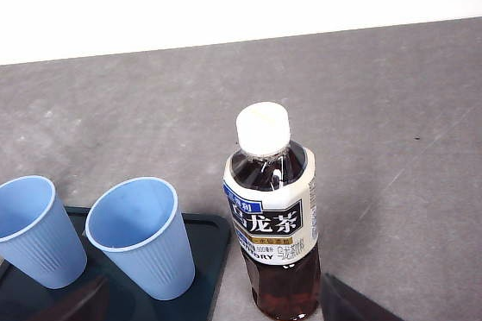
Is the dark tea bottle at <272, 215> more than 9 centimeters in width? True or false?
false
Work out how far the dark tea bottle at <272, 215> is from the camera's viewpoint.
Depth: 9.5 inches.
